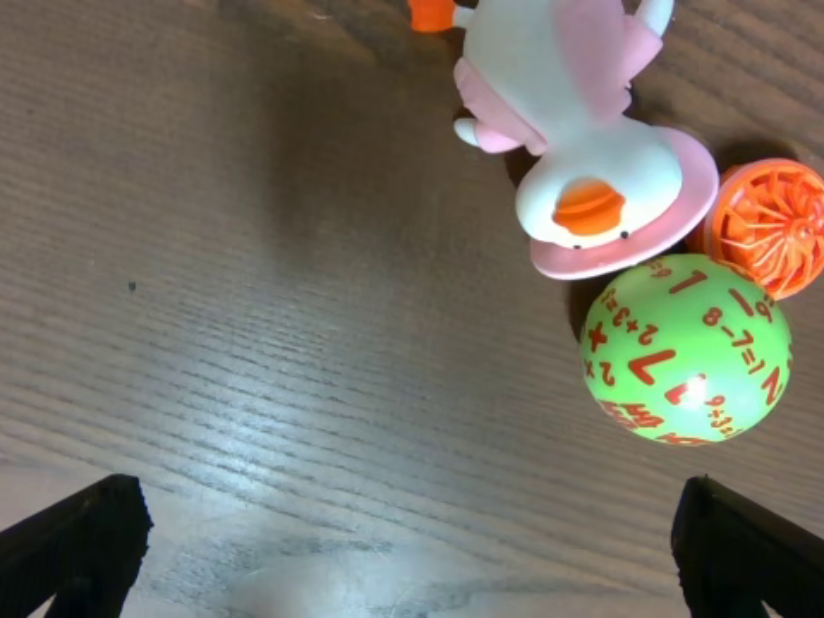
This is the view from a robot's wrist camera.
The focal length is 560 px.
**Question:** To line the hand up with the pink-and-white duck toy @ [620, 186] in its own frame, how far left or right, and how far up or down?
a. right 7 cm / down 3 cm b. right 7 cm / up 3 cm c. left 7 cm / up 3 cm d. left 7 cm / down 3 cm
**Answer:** b

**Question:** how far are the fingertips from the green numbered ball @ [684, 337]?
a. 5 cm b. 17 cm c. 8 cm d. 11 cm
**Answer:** d

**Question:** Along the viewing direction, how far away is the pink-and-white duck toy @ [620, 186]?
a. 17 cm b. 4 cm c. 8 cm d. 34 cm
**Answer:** a

